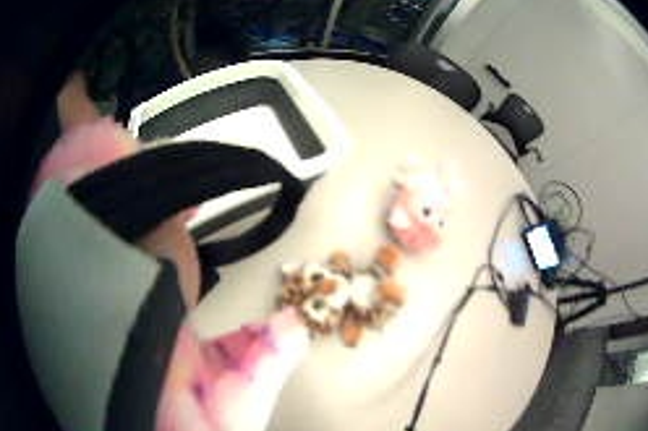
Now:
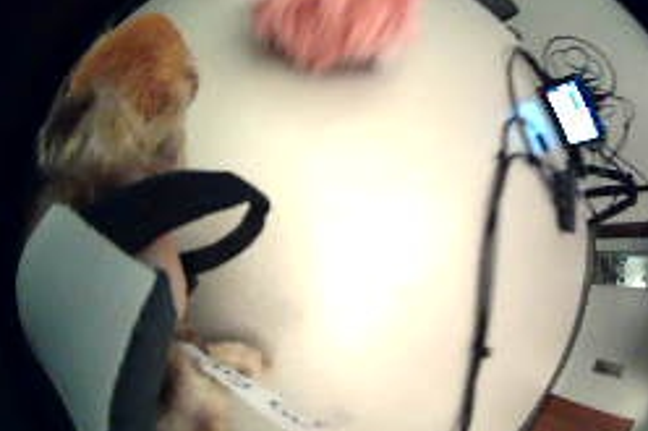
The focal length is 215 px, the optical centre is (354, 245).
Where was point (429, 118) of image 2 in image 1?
[438, 268]
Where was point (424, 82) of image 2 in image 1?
[440, 249]
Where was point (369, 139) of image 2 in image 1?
[414, 278]
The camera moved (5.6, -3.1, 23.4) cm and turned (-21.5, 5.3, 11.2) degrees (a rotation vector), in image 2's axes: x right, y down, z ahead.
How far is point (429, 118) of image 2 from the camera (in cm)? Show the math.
In image 1: (438, 268)
Lens distortion: too large to triangulate
Depth by eye ≈ 13.3 cm
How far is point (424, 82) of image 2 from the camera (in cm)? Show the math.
In image 1: (440, 249)
Lens distortion: too large to triangulate
Depth by eye ≈ 13.4 cm
